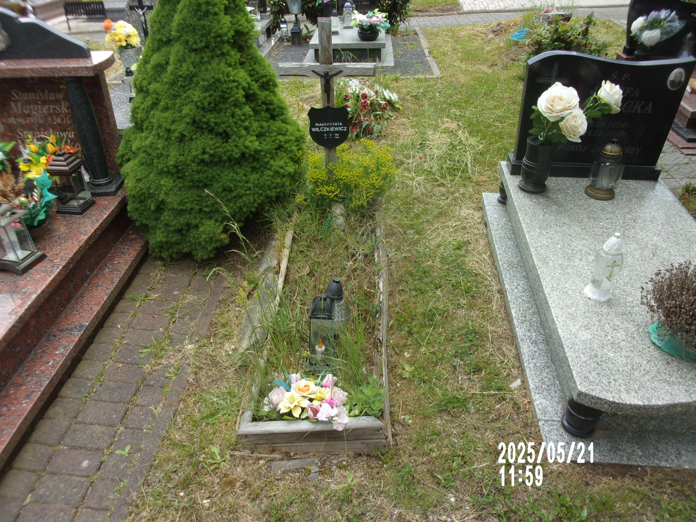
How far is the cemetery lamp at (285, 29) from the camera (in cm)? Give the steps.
Opposite edges: (282, 17), (285, 41)
True size ≈ 37.8 cm
Size in the image = √((285 − 282)² + (41 − 17)²) = 24 px
Focal length ≈ 560 px
Distance = focal length × true size / size in the image = 560 × 37.8 / 24 = 882.0 cm
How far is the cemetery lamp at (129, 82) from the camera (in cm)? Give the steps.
Opposite edges: (128, 67), (130, 101)
True size ≈ 29.3 cm
Size in the image = √((130 − 128)² + (101 − 67)²) = 34 px
Distance = focal length × true size / size in the image = 560 × 29.3 / 34 = 482.6 cm
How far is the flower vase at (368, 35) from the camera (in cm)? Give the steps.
Opposite edges: (357, 34), (379, 34)
True size ≈ 27.9 cm
Size in the image = 379 − 357 = 22 px
Distance = focal length × true size / size in the image = 560 × 27.9 / 22 = 710.2 cm
